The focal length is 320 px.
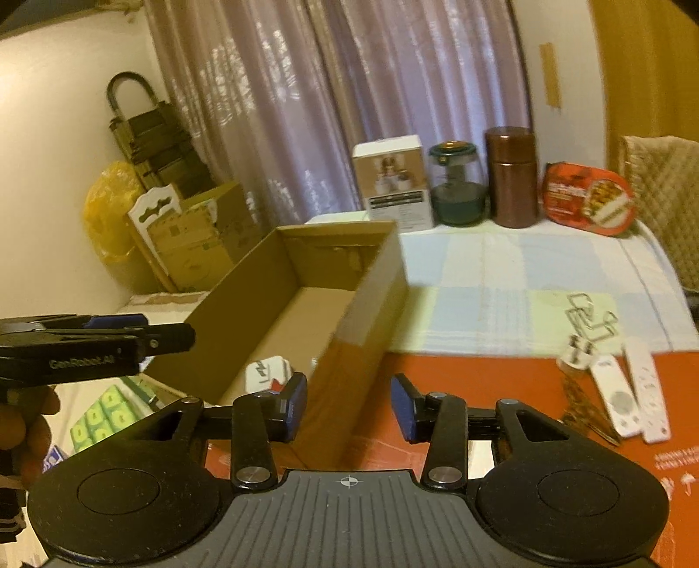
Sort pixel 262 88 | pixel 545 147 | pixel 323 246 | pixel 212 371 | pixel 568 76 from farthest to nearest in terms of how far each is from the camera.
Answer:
pixel 262 88 → pixel 545 147 → pixel 568 76 → pixel 323 246 → pixel 212 371

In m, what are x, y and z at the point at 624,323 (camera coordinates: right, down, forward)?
(0.393, 0.030, 0.343)

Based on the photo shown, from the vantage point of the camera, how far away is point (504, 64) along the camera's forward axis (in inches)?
39.76

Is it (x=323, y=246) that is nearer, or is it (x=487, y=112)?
(x=323, y=246)

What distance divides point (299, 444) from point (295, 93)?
162.0cm

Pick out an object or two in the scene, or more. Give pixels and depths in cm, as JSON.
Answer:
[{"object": "white adapter", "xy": [577, 354], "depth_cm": 32.2}]

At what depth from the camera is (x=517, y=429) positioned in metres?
0.070

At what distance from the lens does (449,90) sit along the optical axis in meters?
1.166

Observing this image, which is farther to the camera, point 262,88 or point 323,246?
point 262,88

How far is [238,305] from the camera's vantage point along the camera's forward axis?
472 mm

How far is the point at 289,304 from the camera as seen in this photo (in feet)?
1.892

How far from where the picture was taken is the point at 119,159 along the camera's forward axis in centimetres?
133.1

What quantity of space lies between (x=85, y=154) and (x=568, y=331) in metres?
1.964

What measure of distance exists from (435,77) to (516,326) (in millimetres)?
1263

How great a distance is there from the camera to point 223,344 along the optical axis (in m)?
0.446

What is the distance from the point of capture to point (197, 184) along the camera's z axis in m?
1.769

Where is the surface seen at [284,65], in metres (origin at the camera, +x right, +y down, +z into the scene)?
(-0.313, -1.163, 1.274)

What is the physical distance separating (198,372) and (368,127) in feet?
4.544
